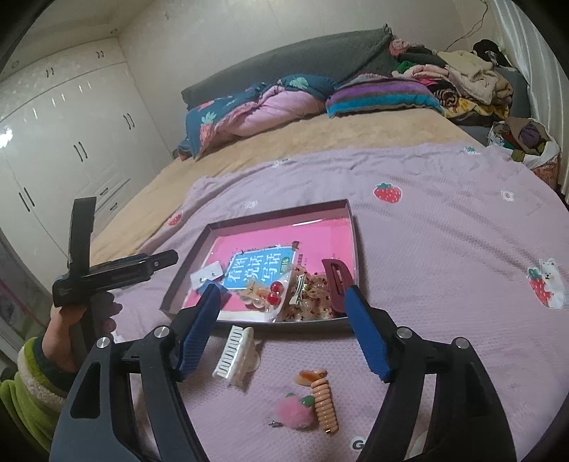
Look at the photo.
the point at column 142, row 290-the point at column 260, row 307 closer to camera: the point at column 260, row 307
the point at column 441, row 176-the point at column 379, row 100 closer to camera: the point at column 441, row 176
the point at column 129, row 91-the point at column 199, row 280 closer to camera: the point at column 199, row 280
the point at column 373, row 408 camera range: 15.1 centimetres
